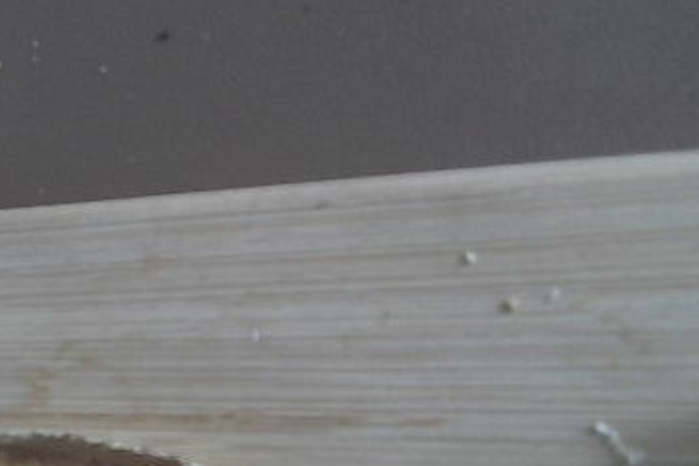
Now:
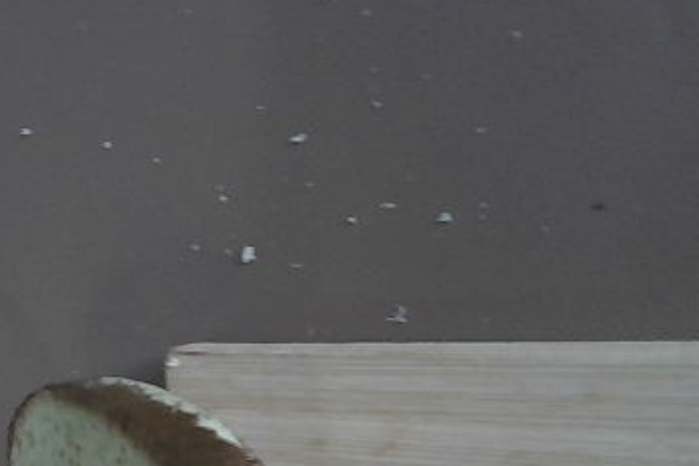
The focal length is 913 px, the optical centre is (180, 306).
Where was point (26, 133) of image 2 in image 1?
out of view
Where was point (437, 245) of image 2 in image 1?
out of view
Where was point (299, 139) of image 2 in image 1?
out of view
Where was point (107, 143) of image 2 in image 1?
out of view
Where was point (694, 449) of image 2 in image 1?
[261, 320]
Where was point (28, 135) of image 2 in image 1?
out of view
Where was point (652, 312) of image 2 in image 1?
[225, 161]
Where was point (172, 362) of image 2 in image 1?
out of view
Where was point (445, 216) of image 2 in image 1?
out of view
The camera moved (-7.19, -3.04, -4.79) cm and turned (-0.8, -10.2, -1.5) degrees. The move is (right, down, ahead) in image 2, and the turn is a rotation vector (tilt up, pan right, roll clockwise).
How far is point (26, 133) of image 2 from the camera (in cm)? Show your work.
Match in image 1: out of view, so can't triangulate
Depth ~ 30.1 cm
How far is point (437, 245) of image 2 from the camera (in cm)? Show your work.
Match in image 1: out of view, so can't triangulate
Depth ~ 23.8 cm
